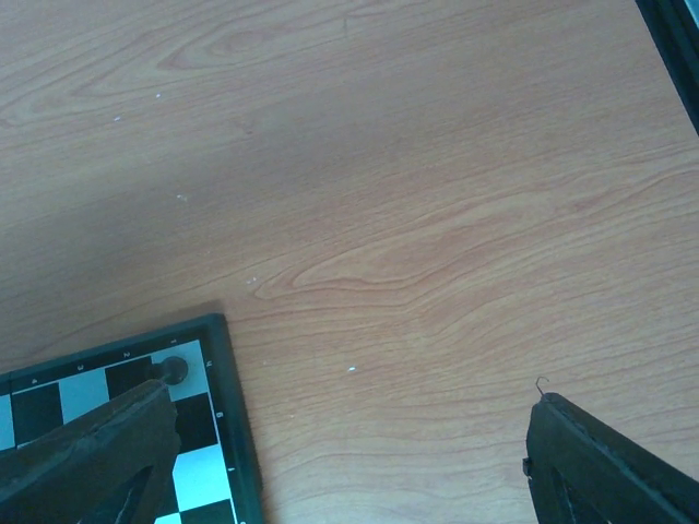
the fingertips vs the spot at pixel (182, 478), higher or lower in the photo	higher
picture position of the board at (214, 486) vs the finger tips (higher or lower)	lower
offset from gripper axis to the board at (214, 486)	8.3 centimeters left; 15.8 centimeters down
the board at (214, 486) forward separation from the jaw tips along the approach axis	9.6 centimeters
